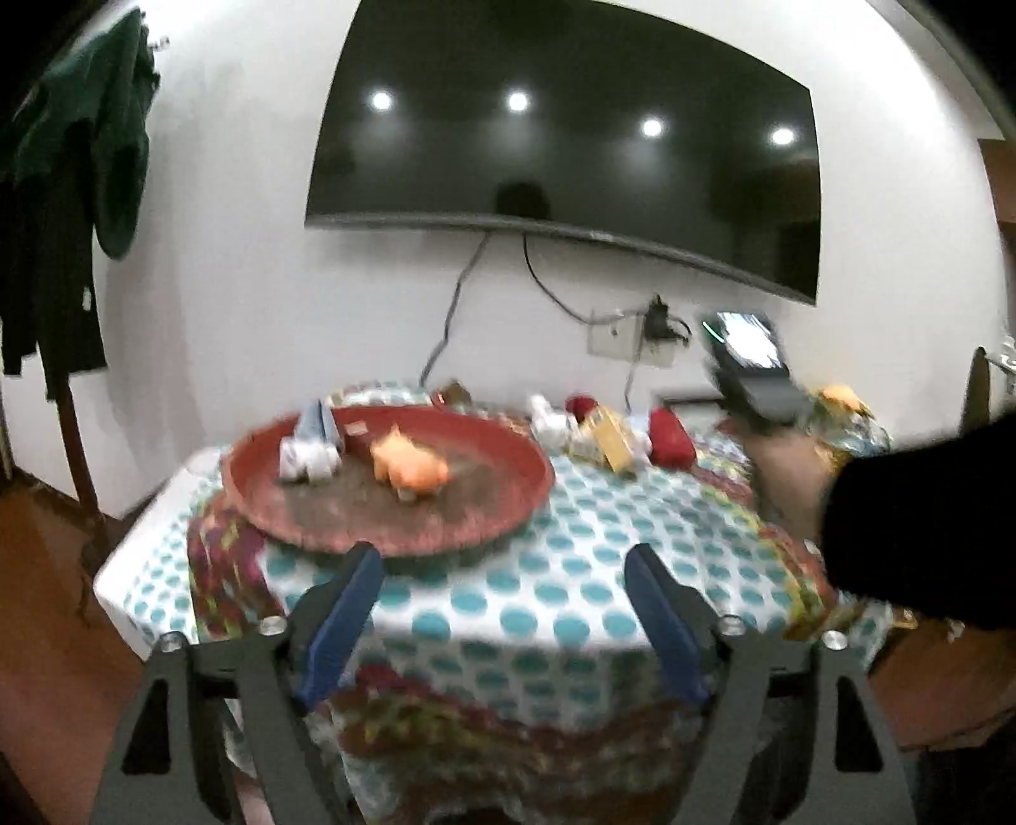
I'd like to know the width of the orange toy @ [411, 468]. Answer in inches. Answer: 1.8
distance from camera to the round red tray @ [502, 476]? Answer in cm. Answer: 43.6
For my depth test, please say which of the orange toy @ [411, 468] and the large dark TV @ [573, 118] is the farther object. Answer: large dark TV
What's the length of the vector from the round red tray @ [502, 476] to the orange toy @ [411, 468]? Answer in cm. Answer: 12.2
